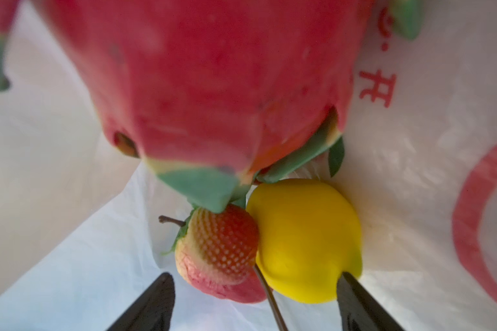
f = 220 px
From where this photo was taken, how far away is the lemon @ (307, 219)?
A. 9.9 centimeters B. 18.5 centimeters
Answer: A. 9.9 centimeters
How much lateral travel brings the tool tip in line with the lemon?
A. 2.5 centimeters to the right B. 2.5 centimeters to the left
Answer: A. 2.5 centimeters to the right
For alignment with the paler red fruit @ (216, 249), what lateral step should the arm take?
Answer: 1.6 centimeters to the left.
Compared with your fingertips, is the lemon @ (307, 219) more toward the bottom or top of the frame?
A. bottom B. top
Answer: B. top
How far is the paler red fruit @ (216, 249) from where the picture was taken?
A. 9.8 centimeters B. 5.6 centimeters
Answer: A. 9.8 centimeters
